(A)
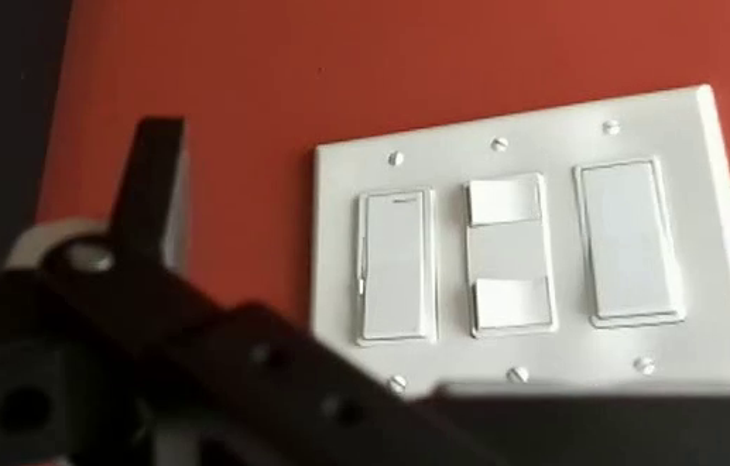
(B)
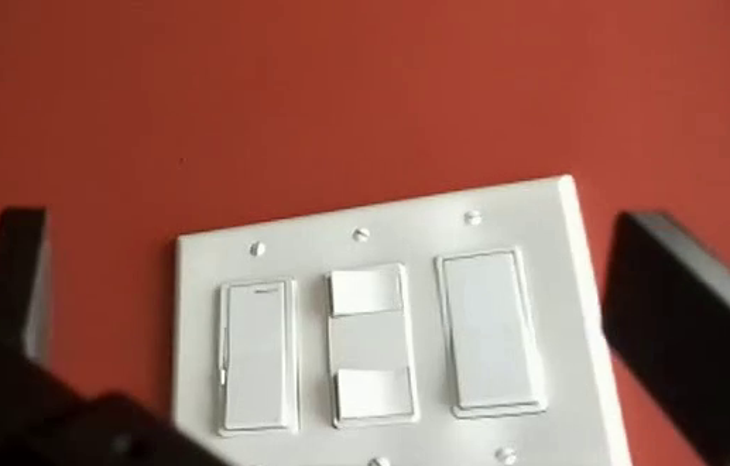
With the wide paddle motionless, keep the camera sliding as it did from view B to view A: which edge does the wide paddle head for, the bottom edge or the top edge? the top edge
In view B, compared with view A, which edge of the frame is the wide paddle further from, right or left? right
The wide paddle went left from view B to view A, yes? no
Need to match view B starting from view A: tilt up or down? up
